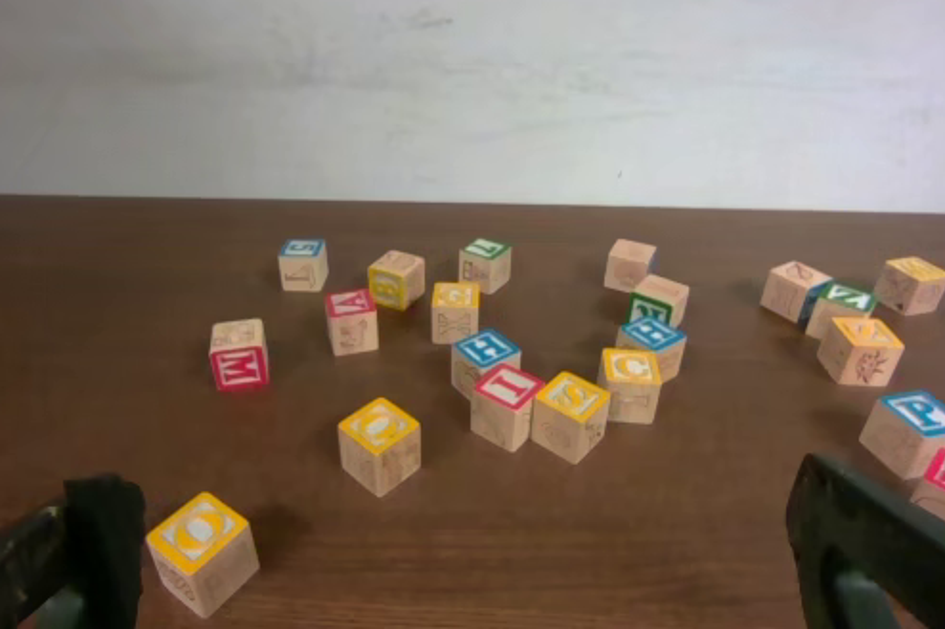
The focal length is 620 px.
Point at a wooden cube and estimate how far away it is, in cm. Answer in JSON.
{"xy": [201, 543], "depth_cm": 25.0}
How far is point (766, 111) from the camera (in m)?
0.57
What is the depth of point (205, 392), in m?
0.38
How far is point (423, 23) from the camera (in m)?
0.55
